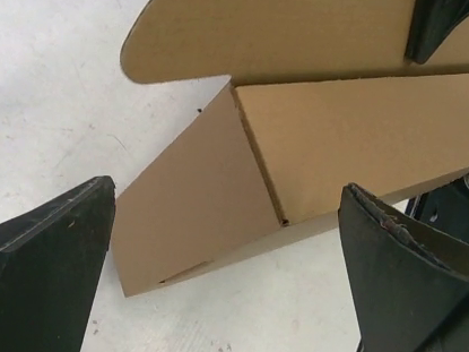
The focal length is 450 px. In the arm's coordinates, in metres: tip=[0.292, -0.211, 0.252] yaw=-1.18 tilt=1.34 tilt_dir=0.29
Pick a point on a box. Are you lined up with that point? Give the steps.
Box: pixel (323, 109)
Going straight down, the gripper lands at: (134, 261)
Error right in the image ~ 0.052 m
Error up in the image ~ 0.051 m
Image right, in the arm's axes = (cos(yaw), sin(yaw)) = (cos(-1.18), sin(-1.18)) = (0.381, -0.925)
Image up, in the arm's axes = (-sin(yaw), cos(yaw)) = (0.925, 0.381)
Move = error right * image right + error up * image up = 0.052 * (0.381, -0.925) + 0.051 * (0.925, 0.381) = (0.067, -0.029) m
New position = tip + move = (0.292, -0.211) + (0.067, -0.029) = (0.359, -0.240) m
Distance to move = sqrt(0.067**2 + (-0.029)**2) = 0.073 m
Lined up (within 0.02 m)? 0.073 >= 0.02, so no
